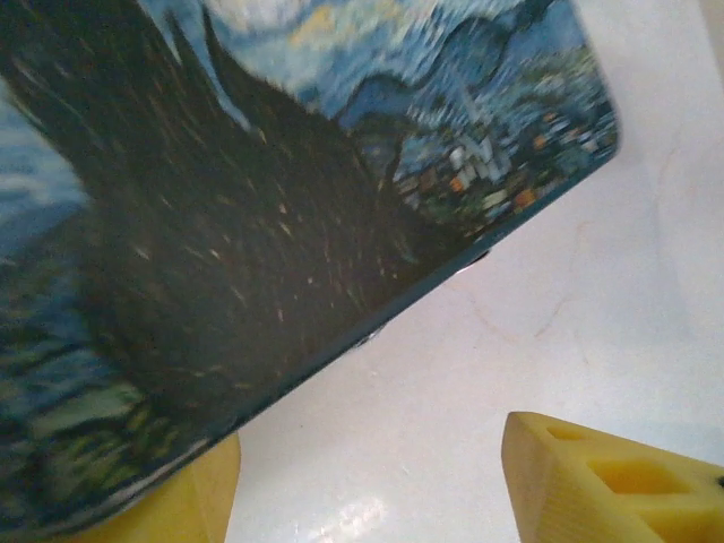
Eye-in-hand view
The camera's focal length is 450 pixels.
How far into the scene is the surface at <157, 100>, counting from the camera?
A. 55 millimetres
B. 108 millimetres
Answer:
A
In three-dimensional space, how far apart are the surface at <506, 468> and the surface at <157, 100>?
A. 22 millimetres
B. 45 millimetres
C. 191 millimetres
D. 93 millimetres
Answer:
D
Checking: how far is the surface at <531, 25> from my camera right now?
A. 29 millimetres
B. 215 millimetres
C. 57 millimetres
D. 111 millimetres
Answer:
D
